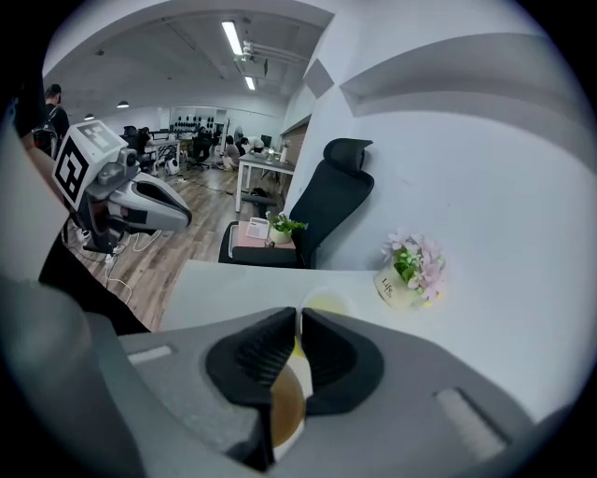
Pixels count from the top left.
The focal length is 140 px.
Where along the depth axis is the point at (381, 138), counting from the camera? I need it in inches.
20.1 inches
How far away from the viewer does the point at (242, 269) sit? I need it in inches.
11.6 inches
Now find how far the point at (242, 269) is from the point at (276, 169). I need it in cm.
170.7 centimetres
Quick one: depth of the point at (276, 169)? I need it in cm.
169.4 centimetres
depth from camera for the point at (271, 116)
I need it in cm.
375.4 centimetres
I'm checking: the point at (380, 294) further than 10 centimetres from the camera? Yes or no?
yes
